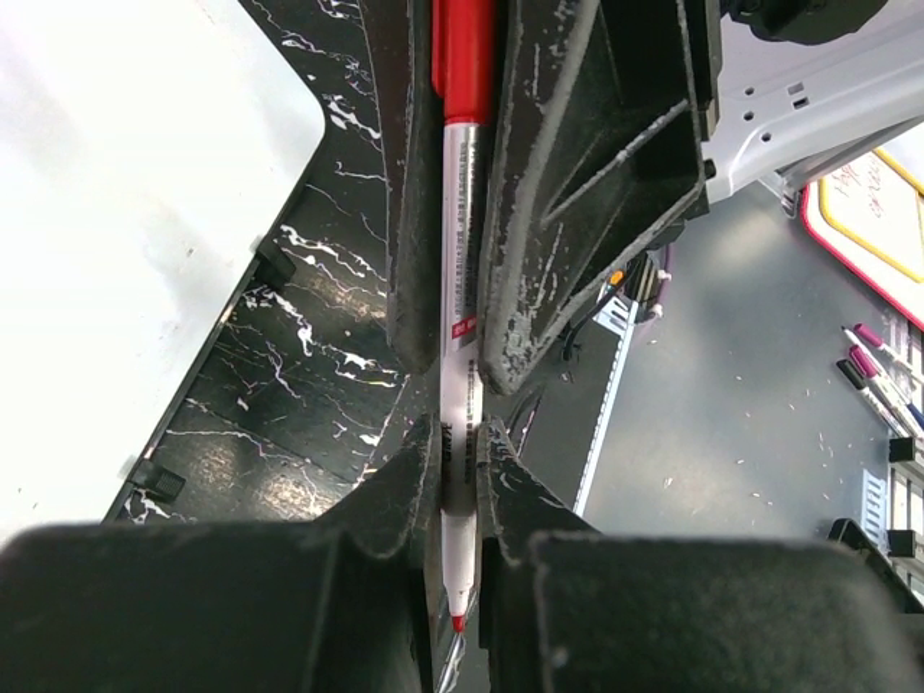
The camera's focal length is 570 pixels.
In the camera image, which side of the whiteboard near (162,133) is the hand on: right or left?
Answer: Right.
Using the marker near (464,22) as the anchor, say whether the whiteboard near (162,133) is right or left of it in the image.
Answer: Left.
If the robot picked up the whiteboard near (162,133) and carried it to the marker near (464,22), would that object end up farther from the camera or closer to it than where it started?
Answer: Closer.
